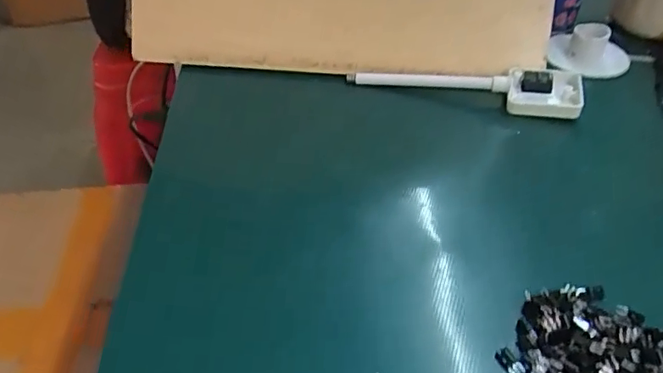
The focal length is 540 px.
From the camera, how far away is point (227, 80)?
40.4cm

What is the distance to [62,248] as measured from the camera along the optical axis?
68.4 cm

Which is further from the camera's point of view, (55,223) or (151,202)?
(55,223)

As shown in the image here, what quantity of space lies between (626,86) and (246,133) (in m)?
0.294

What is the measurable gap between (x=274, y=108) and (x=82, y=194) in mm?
439

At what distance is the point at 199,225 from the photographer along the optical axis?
0.483 m

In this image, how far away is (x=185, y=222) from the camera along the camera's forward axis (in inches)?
18.97

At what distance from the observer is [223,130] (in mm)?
439

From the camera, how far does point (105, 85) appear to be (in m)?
1.034

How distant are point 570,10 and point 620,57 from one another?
0.058 m

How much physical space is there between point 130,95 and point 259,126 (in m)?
0.181

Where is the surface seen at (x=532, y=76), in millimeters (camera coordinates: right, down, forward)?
(140, -77, 377)

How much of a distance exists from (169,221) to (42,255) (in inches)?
11.76

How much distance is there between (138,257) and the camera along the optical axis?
48.4cm

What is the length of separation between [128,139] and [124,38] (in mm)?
221

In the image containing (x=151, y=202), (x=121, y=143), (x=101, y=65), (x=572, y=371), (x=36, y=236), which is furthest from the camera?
(x=121, y=143)

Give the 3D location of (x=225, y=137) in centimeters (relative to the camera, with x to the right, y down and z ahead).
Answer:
(-8.7, -4.0, 44.4)

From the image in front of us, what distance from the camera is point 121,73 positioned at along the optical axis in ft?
3.354

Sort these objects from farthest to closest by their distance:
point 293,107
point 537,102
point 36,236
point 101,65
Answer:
1. point 101,65
2. point 36,236
3. point 293,107
4. point 537,102

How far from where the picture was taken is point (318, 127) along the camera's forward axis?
0.425m

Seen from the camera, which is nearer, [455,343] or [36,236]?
[455,343]

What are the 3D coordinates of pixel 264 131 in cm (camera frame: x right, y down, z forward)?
(-5.4, -4.4, 43.6)

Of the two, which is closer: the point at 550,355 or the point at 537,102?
the point at 550,355
